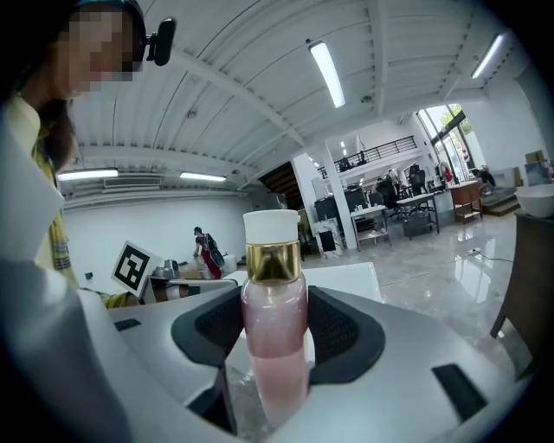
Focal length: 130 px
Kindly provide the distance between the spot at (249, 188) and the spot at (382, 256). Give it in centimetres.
Straight line: 452.8 centimetres.
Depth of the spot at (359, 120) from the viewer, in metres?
That's 2.199 metres.
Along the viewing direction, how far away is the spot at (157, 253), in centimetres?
253.1 centimetres or so.
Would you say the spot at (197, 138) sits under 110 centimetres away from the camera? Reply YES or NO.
NO
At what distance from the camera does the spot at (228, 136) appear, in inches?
85.3 inches or so.
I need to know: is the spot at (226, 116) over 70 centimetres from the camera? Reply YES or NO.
YES
